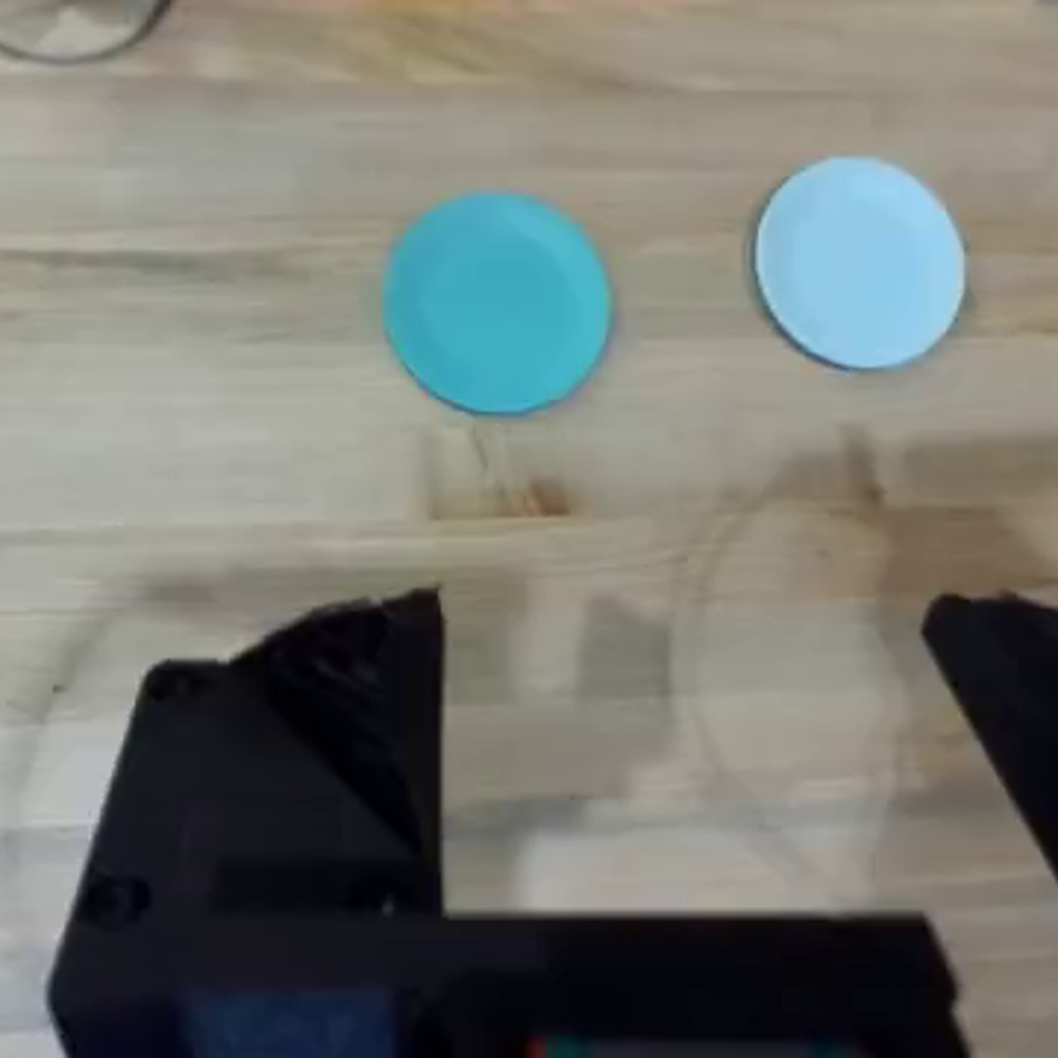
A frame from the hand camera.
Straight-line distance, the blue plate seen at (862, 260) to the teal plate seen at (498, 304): 19.7 centimeters.
